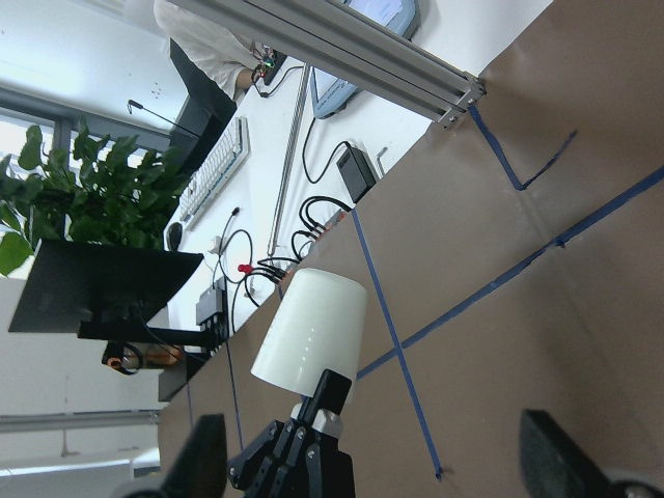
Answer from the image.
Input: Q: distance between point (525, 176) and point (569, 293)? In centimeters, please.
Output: 13.5 cm
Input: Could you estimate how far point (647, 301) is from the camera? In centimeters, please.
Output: 41.3 cm
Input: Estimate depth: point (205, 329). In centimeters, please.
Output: 129.3 cm
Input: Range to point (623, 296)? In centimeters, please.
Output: 42.9 cm
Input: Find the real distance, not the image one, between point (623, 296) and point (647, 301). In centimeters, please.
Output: 2.0 cm
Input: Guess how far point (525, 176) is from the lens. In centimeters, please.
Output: 52.5 cm
